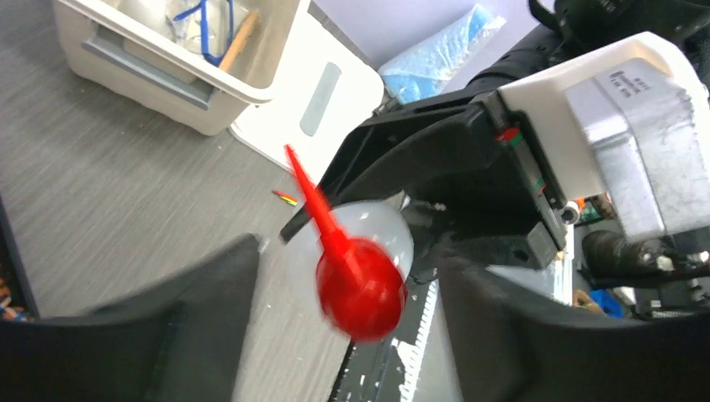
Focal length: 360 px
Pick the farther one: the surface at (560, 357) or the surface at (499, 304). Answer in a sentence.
It's the surface at (499, 304).
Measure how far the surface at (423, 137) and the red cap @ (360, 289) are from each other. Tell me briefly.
approx 6.8 centimetres
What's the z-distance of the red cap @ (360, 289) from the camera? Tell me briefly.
Somewhere near 12.9 centimetres.
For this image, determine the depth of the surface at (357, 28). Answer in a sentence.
It's 71.2 centimetres away.
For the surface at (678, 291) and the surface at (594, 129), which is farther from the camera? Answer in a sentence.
The surface at (678, 291), it's more distant.
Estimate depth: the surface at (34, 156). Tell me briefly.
Looks like 34.9 centimetres.
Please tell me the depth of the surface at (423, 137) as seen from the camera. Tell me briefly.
Around 15.2 centimetres.
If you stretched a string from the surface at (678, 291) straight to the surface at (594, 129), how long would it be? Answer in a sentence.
I'd say 355.0 centimetres.
